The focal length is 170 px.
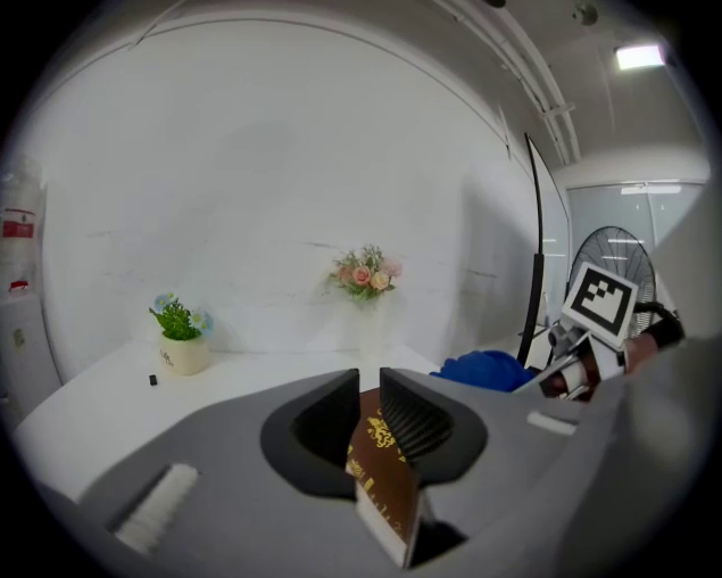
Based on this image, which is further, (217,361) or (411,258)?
(411,258)

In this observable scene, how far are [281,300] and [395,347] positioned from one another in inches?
15.49

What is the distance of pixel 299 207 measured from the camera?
16.21 inches

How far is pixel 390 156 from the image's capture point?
19.36 inches

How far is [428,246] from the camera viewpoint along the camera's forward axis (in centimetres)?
58.9

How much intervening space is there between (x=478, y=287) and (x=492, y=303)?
0.684ft

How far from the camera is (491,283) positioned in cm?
80.0

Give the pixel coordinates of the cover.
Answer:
(381, 477)

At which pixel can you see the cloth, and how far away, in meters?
[484,370], 0.143 meters

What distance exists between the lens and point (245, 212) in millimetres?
361

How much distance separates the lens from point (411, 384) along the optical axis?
0.084 m

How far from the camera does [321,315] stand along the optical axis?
46.9 cm

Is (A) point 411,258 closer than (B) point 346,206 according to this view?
No

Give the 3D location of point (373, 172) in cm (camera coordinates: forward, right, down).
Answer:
(47.6, 3.9, -36.7)

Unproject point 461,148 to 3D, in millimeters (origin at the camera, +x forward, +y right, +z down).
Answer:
(625, 491, -691)

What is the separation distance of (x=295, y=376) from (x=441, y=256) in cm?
62.6

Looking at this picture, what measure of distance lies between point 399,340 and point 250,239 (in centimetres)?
55.7

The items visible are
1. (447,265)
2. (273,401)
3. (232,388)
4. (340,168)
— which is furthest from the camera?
(447,265)

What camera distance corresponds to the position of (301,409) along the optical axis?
0.062m
